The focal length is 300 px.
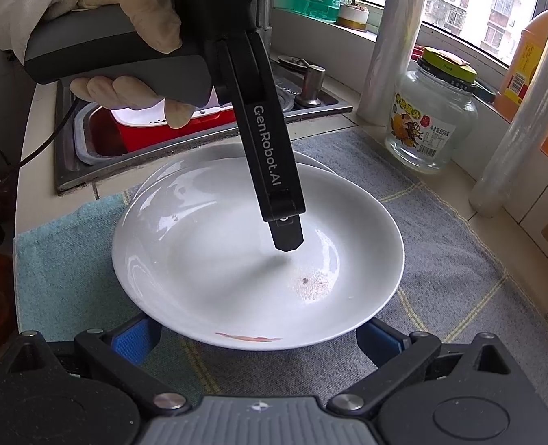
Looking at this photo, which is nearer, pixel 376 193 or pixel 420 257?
pixel 420 257

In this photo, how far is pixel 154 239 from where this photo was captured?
0.161 m

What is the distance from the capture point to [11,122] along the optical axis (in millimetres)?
1017

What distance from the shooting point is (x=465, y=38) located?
0.394 m

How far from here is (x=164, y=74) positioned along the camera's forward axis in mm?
147

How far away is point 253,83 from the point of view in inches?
4.38

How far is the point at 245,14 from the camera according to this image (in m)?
0.106

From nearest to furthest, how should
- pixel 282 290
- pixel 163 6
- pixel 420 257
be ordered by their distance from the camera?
pixel 163 6, pixel 282 290, pixel 420 257

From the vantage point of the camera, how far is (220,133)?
34.1cm

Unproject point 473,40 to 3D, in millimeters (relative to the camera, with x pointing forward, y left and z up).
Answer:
(385, -365, 338)

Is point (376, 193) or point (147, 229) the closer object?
point (147, 229)

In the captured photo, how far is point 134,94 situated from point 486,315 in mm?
323

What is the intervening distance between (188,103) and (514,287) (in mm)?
346

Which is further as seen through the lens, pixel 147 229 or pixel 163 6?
pixel 147 229

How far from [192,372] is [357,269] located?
117 millimetres

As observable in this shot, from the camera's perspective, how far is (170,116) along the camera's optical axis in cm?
16.7

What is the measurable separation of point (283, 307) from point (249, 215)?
0.067 m

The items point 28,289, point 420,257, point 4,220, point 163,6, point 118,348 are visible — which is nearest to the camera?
point 118,348

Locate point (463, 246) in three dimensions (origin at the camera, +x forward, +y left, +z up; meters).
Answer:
(0.269, -0.197, -0.022)

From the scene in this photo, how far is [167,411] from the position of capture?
5.0 cm

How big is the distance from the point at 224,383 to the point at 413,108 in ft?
1.099

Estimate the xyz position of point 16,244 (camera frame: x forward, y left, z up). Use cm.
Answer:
(20.8, 24.1, -1.6)
